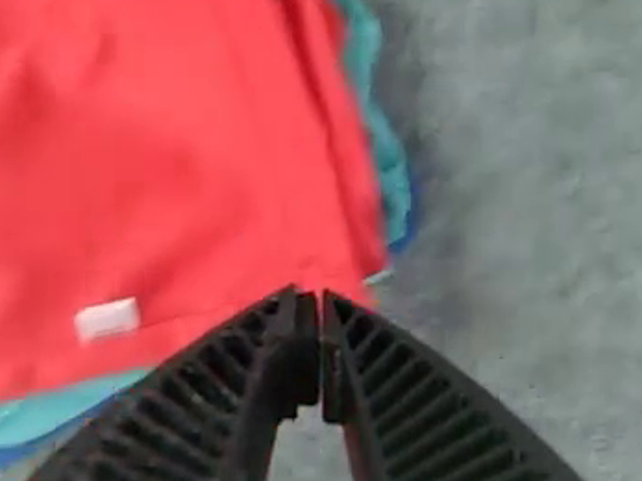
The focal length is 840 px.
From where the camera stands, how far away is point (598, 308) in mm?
327

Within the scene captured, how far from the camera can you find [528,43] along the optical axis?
0.330 metres

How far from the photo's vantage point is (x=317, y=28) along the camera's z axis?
0.249 m

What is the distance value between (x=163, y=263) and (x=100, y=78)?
0.197 feet

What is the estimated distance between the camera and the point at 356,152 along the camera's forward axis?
0.838 ft

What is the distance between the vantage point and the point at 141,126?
0.833 ft

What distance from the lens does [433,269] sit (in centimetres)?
32.1

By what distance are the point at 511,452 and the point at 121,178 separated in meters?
0.179

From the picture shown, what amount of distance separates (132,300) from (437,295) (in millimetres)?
125

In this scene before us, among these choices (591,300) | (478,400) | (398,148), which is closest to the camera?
(478,400)

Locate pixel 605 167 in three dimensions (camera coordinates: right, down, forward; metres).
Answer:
(0.114, -0.029, 0.330)

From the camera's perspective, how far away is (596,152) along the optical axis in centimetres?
33.0

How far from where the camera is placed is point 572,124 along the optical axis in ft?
1.081

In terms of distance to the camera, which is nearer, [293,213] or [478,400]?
[478,400]

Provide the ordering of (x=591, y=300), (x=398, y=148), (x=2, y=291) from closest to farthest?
(x=2, y=291)
(x=398, y=148)
(x=591, y=300)

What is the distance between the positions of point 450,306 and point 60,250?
0.148 meters

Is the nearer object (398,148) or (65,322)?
(65,322)

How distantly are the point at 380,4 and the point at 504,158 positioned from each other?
0.078 m

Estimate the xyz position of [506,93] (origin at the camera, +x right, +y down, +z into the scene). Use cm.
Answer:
(7.3, -5.8, 32.8)

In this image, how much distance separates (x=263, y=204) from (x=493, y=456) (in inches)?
6.42

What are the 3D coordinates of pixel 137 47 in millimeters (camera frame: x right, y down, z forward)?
(-55, -58, 255)

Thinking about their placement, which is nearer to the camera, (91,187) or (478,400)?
(478,400)

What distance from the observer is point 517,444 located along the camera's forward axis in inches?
3.83
